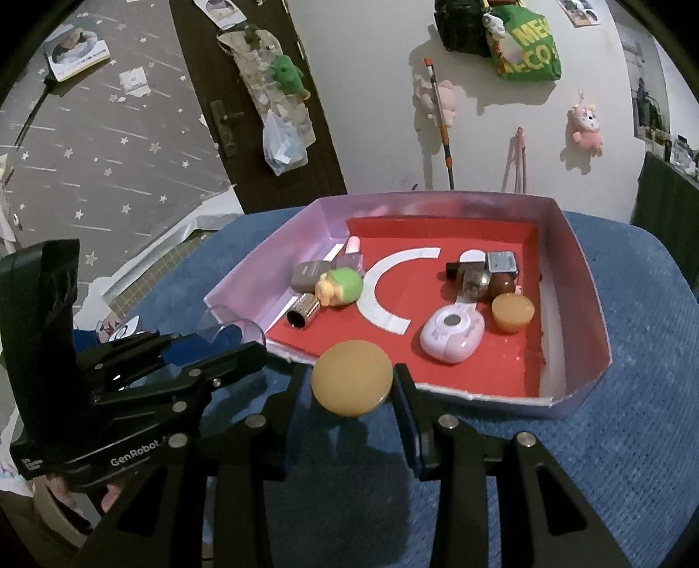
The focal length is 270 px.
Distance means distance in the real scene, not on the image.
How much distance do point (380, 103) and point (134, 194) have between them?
1240 mm

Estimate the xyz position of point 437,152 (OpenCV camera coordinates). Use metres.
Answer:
(0.462, -0.805, 1.213)

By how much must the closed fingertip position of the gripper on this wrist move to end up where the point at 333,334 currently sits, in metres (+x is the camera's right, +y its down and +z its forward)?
(-0.017, -0.008, 0.123)

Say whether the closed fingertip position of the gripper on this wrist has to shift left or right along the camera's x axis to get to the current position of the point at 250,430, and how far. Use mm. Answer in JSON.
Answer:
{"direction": "left", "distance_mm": 32}

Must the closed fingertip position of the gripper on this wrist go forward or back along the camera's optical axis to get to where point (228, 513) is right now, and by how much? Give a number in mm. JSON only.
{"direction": "back", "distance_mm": 87}

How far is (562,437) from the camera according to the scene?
0.121m

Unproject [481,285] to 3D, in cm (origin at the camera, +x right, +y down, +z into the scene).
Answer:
(11.9, -1.7, 22.1)

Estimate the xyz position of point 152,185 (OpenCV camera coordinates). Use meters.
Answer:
(-0.601, -0.357, 0.589)

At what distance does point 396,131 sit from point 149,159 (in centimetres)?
120.0

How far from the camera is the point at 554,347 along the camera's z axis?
0.557 ft

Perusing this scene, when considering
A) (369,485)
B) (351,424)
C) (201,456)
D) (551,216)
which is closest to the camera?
(201,456)

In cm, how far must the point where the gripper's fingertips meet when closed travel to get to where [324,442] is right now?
8.2

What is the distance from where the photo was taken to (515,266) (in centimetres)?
22.2

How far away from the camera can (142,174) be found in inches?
21.50

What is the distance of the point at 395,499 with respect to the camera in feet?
0.434

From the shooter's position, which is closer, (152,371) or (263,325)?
(152,371)

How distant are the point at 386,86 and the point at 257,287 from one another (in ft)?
4.507

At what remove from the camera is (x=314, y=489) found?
0.489 ft

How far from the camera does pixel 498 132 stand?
0.969 m

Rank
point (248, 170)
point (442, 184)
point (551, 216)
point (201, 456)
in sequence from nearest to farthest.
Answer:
1. point (201, 456)
2. point (551, 216)
3. point (248, 170)
4. point (442, 184)

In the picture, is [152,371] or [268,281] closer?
[152,371]

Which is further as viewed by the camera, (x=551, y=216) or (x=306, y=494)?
(x=551, y=216)

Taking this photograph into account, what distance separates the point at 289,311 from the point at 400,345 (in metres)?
0.109

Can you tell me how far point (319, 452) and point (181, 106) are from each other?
3.325ft

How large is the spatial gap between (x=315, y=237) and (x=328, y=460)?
0.295 meters

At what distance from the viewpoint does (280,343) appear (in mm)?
263

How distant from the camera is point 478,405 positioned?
0.147 m
